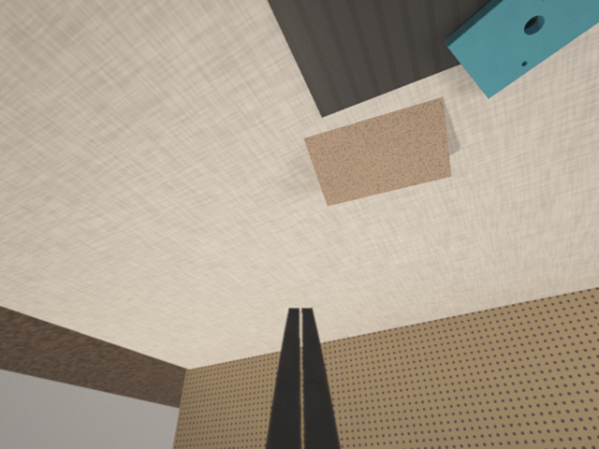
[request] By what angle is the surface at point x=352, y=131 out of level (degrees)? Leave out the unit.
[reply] 18
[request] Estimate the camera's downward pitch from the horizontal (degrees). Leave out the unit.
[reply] 38
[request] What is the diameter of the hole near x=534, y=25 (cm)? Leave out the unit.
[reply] 1.4
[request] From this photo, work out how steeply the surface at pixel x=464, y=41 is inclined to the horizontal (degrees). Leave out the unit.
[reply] 1
